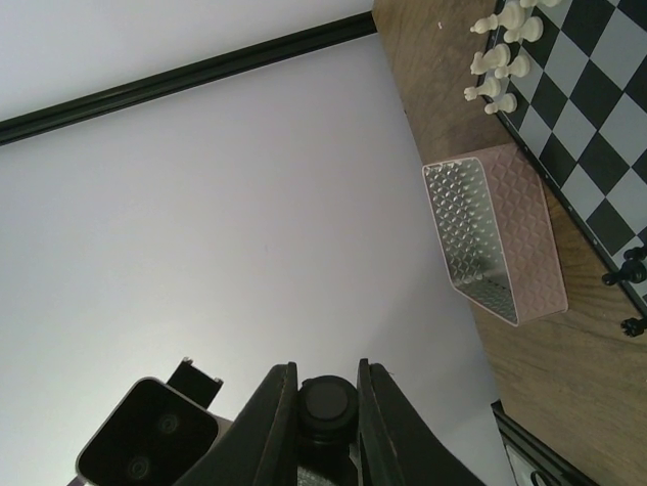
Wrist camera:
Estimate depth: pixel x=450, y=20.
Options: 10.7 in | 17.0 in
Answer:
17.0 in
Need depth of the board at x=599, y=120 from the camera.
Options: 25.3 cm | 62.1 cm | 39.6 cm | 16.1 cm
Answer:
25.3 cm
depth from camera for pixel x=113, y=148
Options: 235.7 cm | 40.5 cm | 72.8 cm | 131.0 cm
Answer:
72.8 cm
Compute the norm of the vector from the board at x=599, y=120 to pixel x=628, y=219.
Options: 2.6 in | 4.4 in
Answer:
2.6 in
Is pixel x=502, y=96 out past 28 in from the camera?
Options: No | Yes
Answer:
No
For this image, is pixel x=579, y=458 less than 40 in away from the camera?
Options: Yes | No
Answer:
Yes
